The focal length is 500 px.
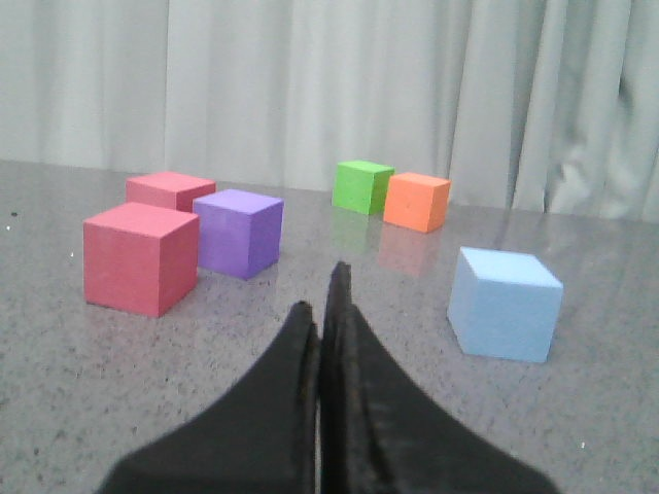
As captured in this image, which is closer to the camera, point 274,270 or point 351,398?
point 351,398

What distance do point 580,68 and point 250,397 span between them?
2.745ft

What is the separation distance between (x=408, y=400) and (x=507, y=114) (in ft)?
2.48

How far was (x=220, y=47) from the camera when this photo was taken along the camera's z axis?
72.2 centimetres

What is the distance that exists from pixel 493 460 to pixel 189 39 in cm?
74.7

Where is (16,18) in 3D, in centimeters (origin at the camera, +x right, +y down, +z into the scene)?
(-43.5, -28.7, 70.6)

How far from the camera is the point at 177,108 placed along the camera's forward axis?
742mm

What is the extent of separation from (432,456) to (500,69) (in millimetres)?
761

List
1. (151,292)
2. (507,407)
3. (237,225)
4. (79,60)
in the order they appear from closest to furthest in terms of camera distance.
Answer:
1. (507,407)
2. (151,292)
3. (237,225)
4. (79,60)

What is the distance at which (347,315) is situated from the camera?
0.11 meters

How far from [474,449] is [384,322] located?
330 millimetres

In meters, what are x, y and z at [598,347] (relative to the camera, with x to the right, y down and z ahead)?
(0.206, 0.095, 0.391)

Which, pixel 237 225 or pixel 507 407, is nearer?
pixel 507 407

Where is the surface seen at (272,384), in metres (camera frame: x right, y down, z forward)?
(-0.009, 0.026, 0.082)

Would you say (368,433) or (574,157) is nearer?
(368,433)

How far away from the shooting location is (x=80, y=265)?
0.43 metres

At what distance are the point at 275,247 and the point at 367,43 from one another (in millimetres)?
391

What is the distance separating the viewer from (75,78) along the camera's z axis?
730mm

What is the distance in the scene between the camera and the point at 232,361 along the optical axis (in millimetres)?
319

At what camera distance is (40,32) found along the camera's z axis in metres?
0.71

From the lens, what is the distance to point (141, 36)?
0.71 m

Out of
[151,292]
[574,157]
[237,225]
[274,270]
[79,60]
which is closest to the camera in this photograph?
[151,292]

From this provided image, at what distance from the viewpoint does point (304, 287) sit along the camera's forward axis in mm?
436
